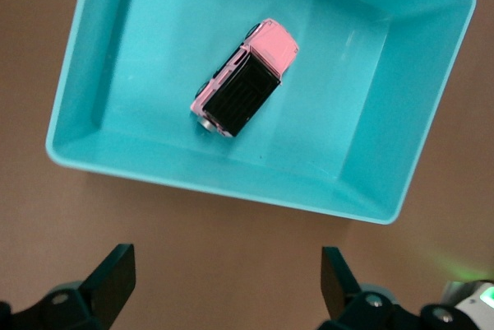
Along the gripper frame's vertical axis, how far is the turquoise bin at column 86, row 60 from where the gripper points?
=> up: 4.2 inches
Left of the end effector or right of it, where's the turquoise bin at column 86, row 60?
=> left
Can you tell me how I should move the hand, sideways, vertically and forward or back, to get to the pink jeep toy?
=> right: 0.2 inches, then up: 3.9 inches, then forward: 6.2 inches
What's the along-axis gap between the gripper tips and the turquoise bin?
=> ~3.6 inches
